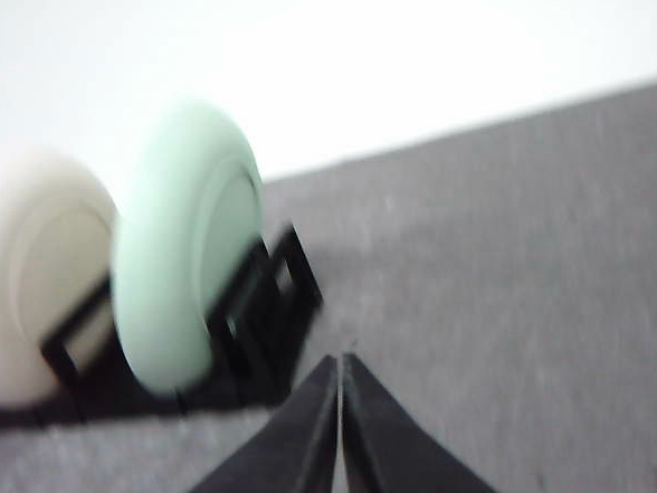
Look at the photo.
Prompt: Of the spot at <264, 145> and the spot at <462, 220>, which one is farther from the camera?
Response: the spot at <264, 145>

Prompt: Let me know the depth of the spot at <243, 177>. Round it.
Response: 37 centimeters

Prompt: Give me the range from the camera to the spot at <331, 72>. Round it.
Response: 70 centimeters

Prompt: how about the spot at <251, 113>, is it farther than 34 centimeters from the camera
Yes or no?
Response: yes

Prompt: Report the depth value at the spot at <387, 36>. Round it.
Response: 66 centimeters

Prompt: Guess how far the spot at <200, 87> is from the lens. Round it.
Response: 75 centimeters

